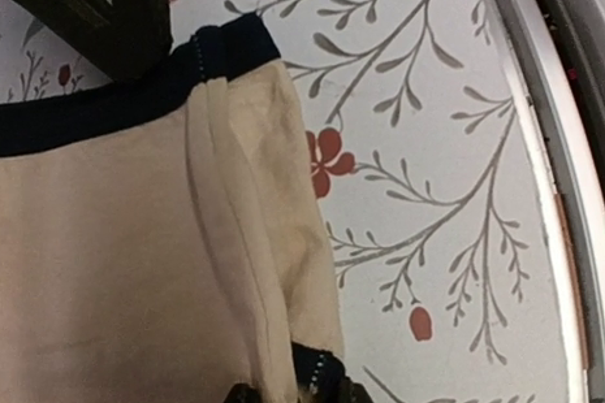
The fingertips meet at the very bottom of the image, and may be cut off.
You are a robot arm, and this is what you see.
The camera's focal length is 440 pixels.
What's the approach distance from the fingertips to the waistband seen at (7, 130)? A rough figure will do. Spell it out.
Forty-six millimetres.
What's the approach distance from the fingertips to the cloth seen at (80, 312)? A rough figure will do. Spell it out.
Thirteen millimetres.
left or right of the gripper, the waistband?
Left.
Camera view: the cloth seen at (80, 312) left or right of the gripper?
Left.
